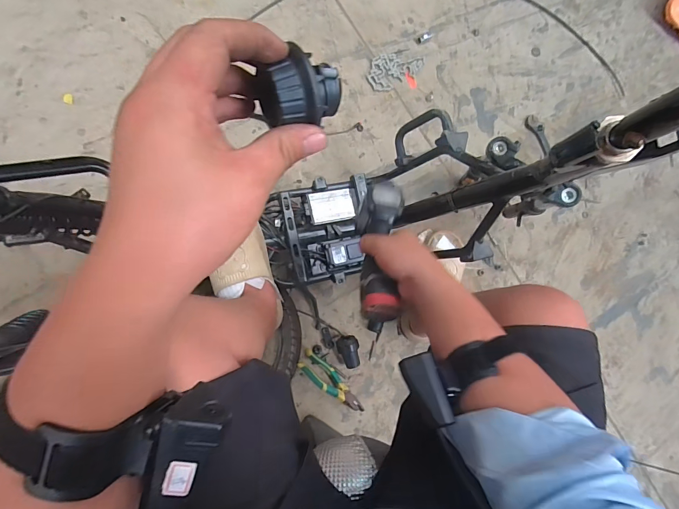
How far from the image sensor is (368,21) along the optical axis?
994 millimetres

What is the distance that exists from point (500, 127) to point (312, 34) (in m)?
0.579

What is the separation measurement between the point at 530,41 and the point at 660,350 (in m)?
0.962

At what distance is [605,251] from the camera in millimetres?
1021

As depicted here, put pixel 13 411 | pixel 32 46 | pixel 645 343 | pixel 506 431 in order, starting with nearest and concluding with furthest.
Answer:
pixel 13 411
pixel 506 431
pixel 32 46
pixel 645 343

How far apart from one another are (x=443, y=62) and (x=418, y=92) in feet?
0.406

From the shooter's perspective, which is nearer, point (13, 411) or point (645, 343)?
point (13, 411)

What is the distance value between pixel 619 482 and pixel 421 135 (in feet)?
2.882

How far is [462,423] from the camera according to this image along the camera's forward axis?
0.330m

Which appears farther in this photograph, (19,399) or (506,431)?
(506,431)

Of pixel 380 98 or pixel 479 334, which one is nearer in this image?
pixel 479 334

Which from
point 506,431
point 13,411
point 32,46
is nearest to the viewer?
point 13,411

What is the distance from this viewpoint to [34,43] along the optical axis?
88.9cm

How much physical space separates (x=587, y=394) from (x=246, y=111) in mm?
440

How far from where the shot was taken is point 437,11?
103.0 centimetres

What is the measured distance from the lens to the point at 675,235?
1069mm

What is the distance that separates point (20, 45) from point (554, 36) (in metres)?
1.434

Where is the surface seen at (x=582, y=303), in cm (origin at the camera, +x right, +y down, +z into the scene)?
(68.7, 13.8, 101.9)

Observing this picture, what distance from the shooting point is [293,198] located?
84.1 centimetres

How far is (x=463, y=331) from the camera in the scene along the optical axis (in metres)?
0.366

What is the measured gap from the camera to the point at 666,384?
100.4cm

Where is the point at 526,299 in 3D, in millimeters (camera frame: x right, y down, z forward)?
(215, 52, 415)

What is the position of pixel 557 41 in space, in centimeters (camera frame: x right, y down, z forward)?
(64.3, -62.6, 106.2)
